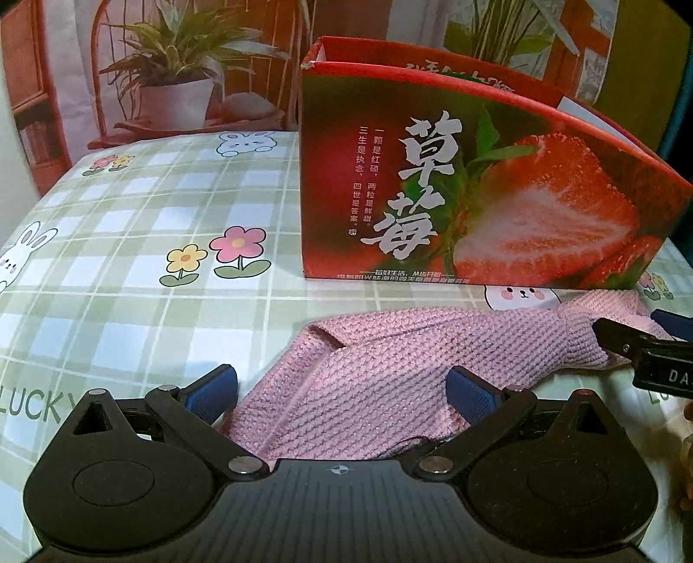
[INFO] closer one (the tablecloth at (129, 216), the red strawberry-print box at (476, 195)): red strawberry-print box
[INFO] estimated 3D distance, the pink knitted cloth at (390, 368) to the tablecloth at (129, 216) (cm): 25.0
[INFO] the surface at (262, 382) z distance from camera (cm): 13.5
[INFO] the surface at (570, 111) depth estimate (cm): 26.0
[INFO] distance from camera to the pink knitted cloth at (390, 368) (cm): 13.7
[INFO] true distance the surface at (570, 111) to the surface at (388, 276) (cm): 31.7
